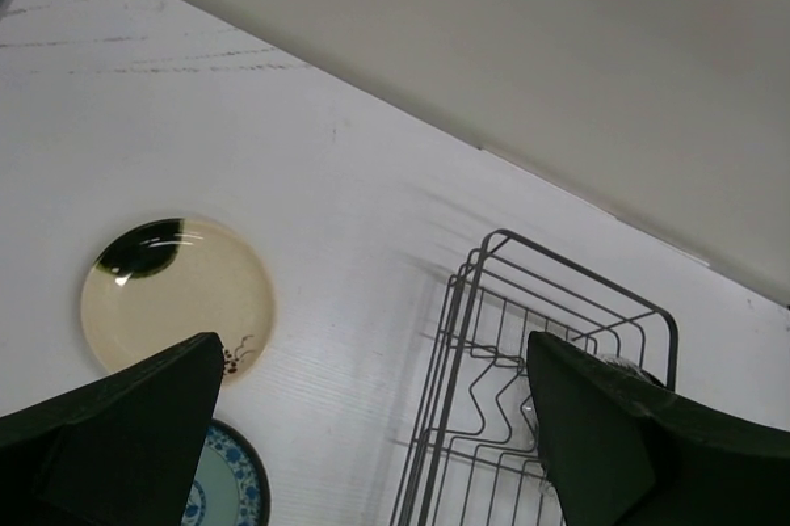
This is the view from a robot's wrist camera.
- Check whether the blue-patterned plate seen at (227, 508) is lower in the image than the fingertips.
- Yes.
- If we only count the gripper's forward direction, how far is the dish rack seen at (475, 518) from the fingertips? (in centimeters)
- 5.9 centimeters.
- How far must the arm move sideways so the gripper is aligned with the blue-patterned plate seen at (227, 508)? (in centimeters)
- Left: 12.6 centimeters.
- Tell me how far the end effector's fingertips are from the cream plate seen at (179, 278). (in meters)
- 0.334 meters.
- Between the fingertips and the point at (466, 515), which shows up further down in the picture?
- The point at (466, 515).
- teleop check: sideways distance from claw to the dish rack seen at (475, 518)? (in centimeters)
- Right: 9.1 centimeters.
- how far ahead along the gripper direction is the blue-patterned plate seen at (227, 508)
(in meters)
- 0.040 meters.
